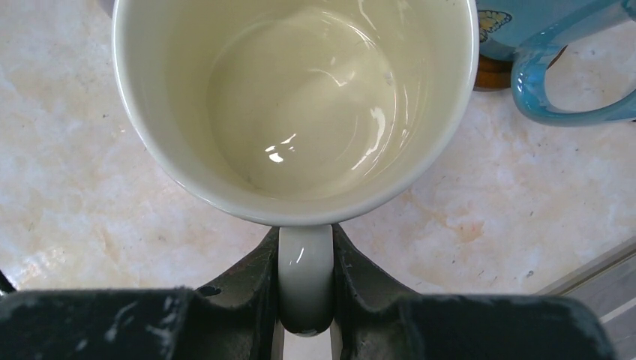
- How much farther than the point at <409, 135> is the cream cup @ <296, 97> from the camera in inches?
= 1.4
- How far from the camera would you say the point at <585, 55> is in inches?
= 8.6
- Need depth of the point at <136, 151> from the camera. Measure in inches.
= 8.0
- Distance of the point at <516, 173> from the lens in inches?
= 8.8
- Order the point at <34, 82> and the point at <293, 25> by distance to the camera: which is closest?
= point at <293, 25>
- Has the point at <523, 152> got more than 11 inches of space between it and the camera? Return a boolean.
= False
